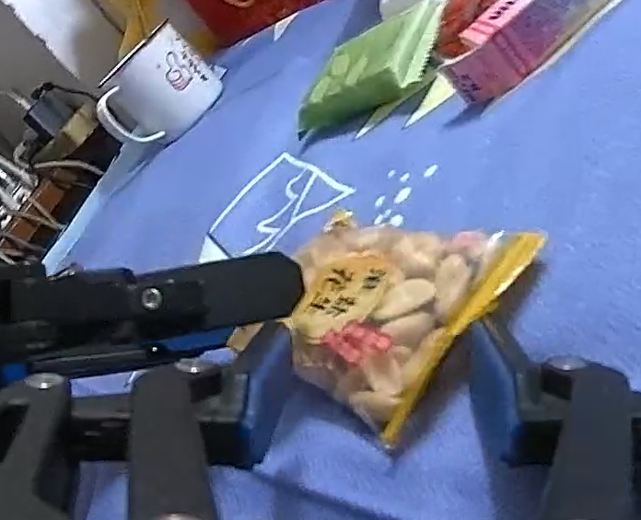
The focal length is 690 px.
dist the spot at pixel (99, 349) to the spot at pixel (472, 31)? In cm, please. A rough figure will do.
17 centimeters or so.
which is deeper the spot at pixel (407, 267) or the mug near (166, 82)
Looks like the mug near (166, 82).
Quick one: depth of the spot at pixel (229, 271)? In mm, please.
That's 179 millimeters.
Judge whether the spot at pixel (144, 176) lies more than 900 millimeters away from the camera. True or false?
False
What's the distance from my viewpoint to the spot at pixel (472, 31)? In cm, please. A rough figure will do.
Maybe 24 centimeters.
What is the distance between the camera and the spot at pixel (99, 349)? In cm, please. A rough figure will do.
It's roughly 18 centimeters from the lens.
